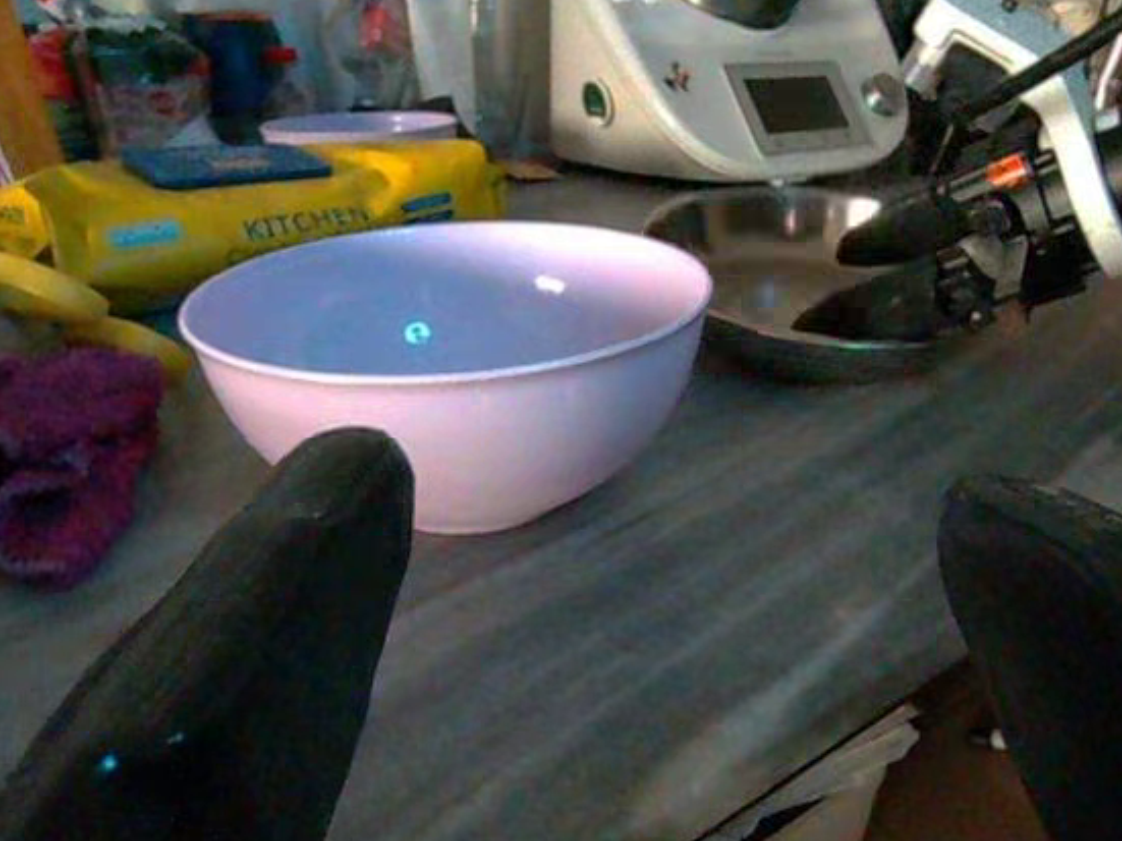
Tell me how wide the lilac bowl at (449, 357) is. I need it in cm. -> ~11.7 cm
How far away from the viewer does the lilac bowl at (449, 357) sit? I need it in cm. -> ~28.2 cm
